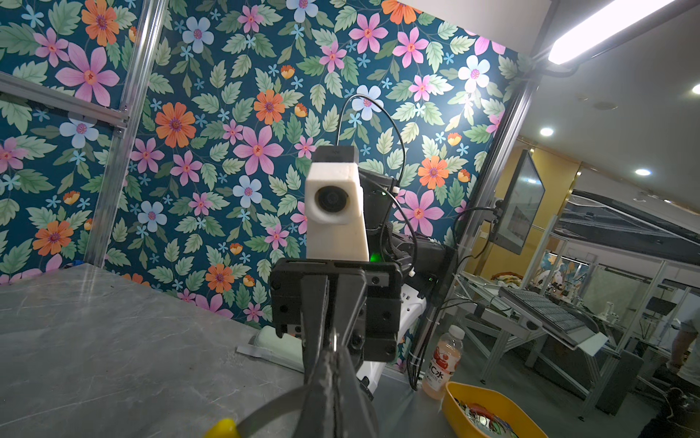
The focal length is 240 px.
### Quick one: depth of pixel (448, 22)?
About 64.9 cm.

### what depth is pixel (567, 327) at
About 51.8 cm.

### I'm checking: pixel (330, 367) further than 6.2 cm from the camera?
Yep.

